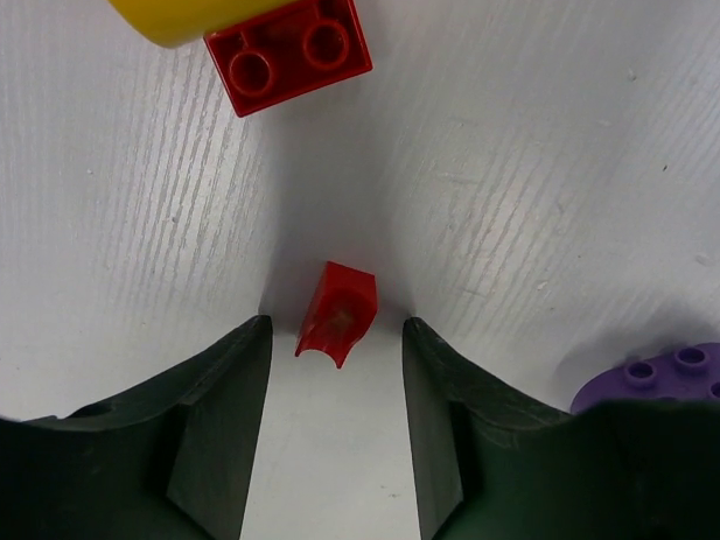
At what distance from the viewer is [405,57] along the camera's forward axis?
109 mm

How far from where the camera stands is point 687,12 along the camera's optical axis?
0.347ft

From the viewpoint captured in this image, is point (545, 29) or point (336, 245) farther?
point (336, 245)

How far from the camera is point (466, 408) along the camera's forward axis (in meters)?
0.08

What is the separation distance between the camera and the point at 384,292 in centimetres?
14.1

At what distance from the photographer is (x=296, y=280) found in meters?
0.14

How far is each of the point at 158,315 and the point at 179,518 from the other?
3.29 inches

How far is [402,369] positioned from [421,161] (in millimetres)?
72

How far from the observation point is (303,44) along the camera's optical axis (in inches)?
3.44

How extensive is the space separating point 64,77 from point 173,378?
0.08 meters

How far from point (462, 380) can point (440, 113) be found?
0.217 feet

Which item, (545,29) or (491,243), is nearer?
(545,29)

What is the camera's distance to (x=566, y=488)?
4.2 cm

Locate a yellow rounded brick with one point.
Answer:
(205, 4)

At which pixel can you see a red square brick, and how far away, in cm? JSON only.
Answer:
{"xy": [288, 50], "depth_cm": 9.0}

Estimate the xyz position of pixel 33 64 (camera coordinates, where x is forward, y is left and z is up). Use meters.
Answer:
(0.108, 0.079, 0.050)

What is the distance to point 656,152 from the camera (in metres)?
0.12

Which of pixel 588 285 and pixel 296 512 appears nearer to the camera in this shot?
pixel 588 285

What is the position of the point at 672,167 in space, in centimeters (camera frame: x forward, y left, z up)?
(12.3, -8.4, 2.8)
